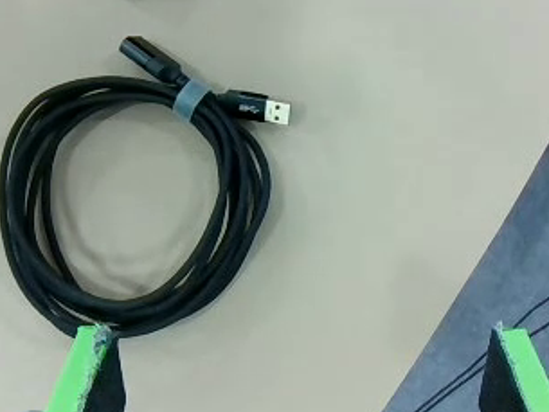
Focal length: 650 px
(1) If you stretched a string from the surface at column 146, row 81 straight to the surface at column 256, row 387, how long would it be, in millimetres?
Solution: Around 161 mm
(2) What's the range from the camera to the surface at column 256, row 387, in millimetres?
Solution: Around 311 mm
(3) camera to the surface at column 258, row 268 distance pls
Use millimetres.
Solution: Around 319 mm
